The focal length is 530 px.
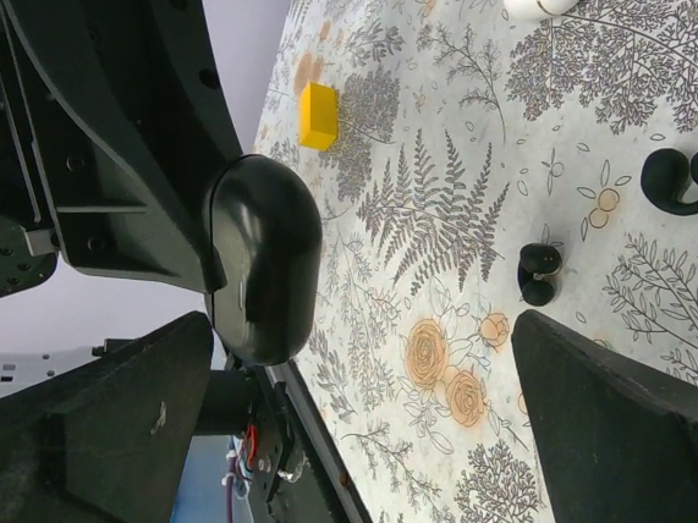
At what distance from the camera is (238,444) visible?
573mm

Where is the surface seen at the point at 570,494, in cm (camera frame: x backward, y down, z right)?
(-10.8, 4.8, 4.6)

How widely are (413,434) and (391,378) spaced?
0.039m

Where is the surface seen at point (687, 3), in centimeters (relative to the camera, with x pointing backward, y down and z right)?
(-18.5, -9.3, 12.2)

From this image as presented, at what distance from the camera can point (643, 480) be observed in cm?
7.9

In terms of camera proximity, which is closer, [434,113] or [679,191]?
[679,191]

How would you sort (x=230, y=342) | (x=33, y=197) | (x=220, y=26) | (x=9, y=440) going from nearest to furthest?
(x=9, y=440) < (x=230, y=342) < (x=33, y=197) < (x=220, y=26)

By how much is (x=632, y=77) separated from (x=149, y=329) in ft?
2.453

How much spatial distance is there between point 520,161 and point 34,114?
0.661ft

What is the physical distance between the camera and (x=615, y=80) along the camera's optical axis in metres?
0.209

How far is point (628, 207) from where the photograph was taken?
196 millimetres

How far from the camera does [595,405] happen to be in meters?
0.095

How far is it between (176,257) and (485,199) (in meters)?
0.166

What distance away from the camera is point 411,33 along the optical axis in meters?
0.361

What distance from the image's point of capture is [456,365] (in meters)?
0.274

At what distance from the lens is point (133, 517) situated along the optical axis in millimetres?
101

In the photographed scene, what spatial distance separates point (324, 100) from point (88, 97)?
30.2 cm

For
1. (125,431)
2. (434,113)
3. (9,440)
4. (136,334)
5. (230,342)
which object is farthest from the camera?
(136,334)

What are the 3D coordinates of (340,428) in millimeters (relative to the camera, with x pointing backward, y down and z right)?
(-376, 118, -6)

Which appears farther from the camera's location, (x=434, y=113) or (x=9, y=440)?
(x=434, y=113)

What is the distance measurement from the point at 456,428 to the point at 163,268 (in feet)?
0.561

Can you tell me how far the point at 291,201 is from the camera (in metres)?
0.140

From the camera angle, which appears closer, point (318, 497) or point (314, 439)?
point (318, 497)
